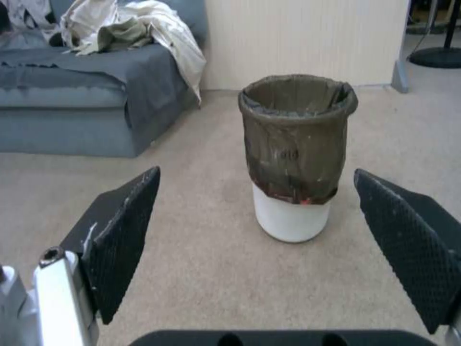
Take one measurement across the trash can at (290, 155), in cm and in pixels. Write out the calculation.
Physical size: about 21.3 cm
Edge pixels: (245, 145), (342, 168)
Apparent size = sqrt((342 - 245)^2 + (168 - 145)^2) = 100 px
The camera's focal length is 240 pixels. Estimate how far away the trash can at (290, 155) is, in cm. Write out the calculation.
Distance from the camera = focal length * physical size / apparent size = 240 * 21.3 / 100 = 51.1 cm
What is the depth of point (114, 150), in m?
0.949
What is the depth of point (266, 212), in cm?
55.8
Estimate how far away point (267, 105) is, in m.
0.630
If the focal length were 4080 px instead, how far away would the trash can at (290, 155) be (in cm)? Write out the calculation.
Distance from the camera = focal length * physical size / apparent size = 4080 * 21.3 / 100 = 869.0 cm
